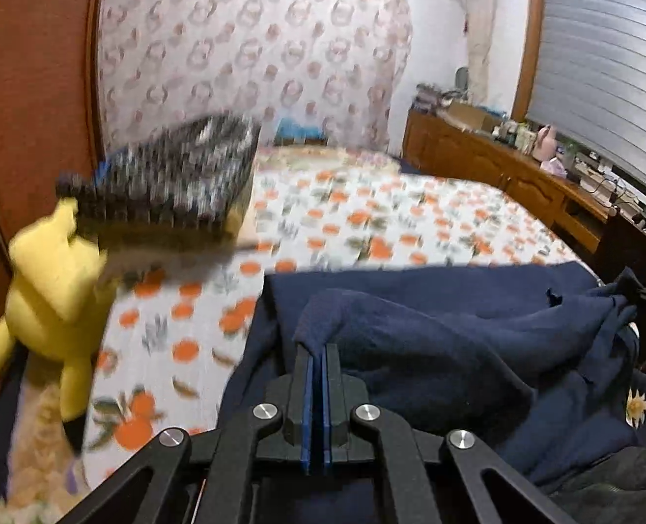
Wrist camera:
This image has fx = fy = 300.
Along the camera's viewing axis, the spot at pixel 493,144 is 1490 mm out.
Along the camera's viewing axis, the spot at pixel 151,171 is 283 mm out.
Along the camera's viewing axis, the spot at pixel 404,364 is 139 mm out.
